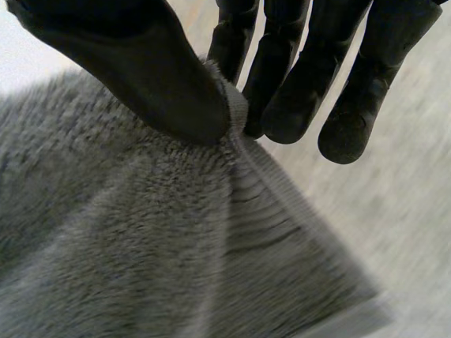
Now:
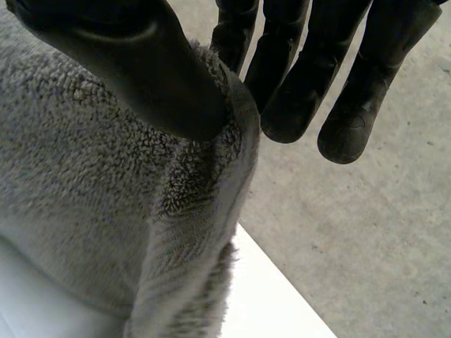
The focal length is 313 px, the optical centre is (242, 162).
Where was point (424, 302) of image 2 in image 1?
out of view
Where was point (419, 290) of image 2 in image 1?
out of view
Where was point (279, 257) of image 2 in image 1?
out of view
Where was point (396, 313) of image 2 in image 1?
out of view
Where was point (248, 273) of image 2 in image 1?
out of view
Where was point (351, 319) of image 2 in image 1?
out of view
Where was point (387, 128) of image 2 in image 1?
out of view
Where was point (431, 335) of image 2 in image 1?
out of view
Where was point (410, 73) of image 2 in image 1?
out of view
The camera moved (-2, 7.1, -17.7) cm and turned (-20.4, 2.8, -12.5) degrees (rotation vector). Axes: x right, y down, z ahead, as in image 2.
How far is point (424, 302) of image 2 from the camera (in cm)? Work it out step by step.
In image 1: out of view, so can't triangulate
Depth ≈ 65.7 cm
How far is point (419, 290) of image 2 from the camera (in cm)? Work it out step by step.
In image 1: out of view, so can't triangulate
Depth ≈ 66.0 cm
